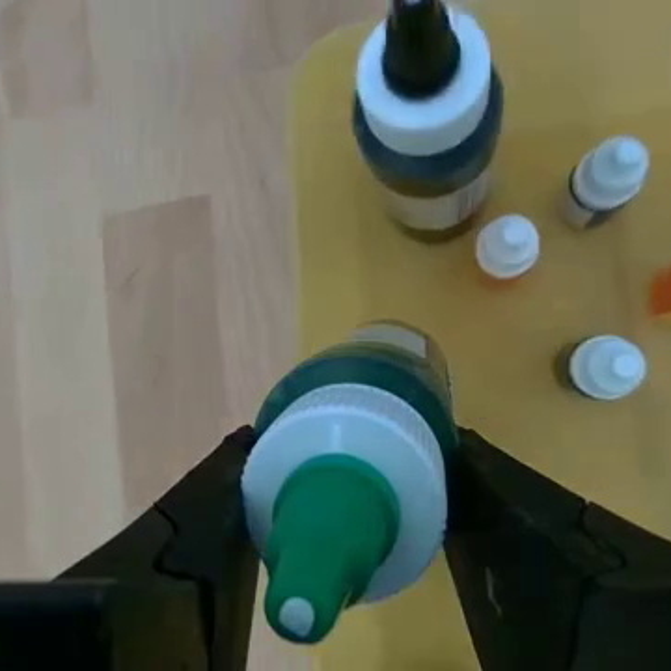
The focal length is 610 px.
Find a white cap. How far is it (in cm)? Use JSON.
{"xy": [606, 366], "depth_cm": 16.0}
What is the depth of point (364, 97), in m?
0.13
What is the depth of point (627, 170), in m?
0.16
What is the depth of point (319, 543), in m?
0.07
